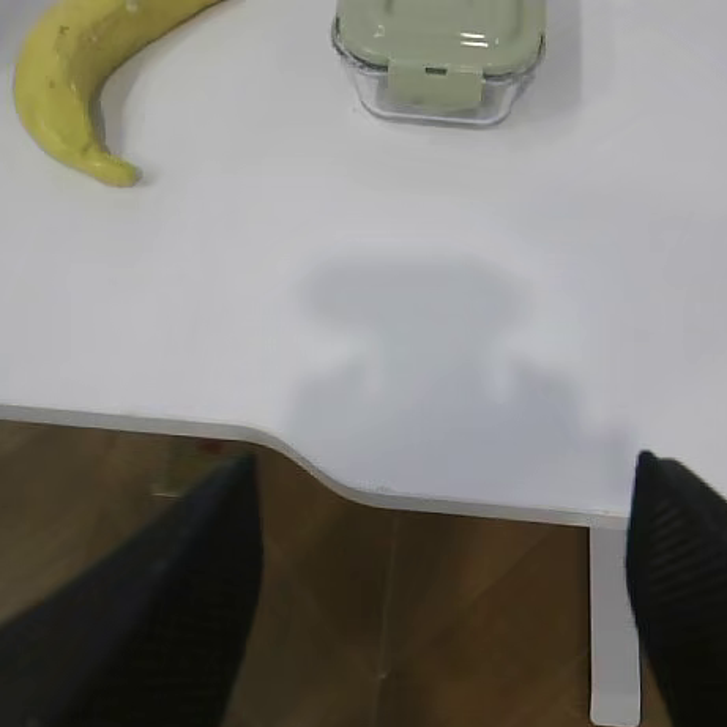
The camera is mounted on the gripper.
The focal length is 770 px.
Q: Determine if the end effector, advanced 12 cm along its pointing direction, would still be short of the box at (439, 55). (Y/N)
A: Y.
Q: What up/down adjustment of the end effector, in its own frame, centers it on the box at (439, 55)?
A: Up 4.7 cm.
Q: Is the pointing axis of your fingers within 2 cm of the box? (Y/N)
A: N.
